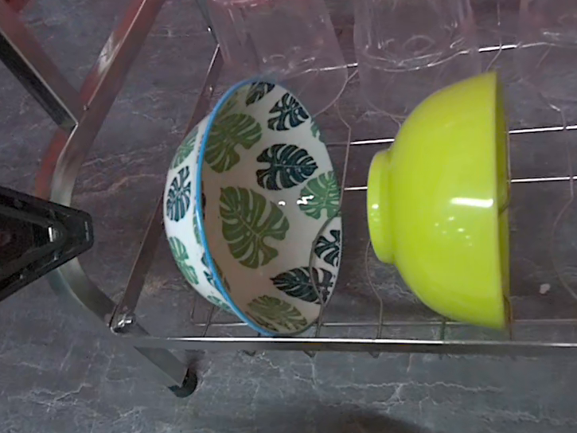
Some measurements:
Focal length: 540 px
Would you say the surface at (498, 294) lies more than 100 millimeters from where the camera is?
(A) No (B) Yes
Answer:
(B)
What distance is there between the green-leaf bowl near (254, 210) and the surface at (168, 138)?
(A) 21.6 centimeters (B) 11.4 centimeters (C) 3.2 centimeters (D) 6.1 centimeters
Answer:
(A)
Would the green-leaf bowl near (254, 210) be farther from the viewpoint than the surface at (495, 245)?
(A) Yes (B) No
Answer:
(A)
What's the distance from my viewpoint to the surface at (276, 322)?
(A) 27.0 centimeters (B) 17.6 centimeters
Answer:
(A)
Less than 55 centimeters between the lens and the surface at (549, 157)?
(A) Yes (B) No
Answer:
(A)
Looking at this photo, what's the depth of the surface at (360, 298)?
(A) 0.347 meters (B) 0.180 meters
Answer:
(A)
